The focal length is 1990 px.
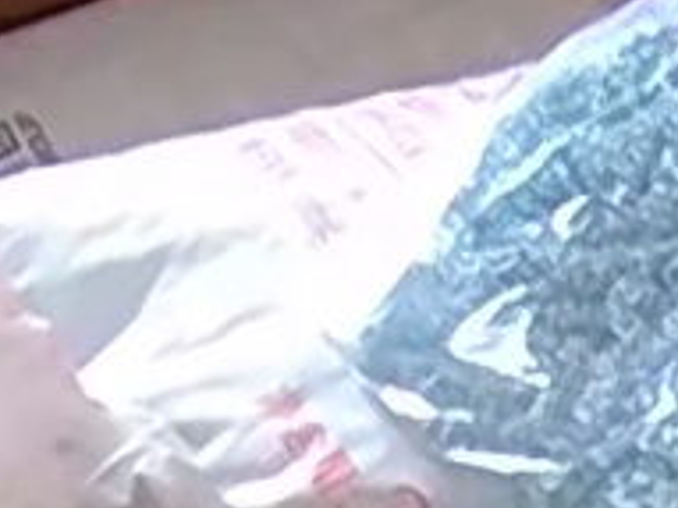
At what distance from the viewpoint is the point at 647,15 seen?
60.9 cm

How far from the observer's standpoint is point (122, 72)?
0.98 m

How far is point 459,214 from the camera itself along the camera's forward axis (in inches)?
22.73

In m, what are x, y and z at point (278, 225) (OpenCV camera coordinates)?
(-0.019, -0.009, 0.630)

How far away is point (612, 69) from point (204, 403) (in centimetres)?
15.8

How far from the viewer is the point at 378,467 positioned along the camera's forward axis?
572mm

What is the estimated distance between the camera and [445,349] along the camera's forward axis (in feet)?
1.85

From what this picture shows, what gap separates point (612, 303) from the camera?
55.4cm

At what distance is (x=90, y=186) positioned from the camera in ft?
2.17

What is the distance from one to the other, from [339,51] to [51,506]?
47.0 cm

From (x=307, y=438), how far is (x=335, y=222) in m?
0.07

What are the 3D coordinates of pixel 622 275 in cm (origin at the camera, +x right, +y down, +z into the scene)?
(8.0, 0.6, 55.8)

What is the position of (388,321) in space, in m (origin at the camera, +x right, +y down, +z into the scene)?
(0.014, 0.019, 0.573)

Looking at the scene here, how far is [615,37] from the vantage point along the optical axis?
60.2 centimetres

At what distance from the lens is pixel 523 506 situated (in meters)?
0.54
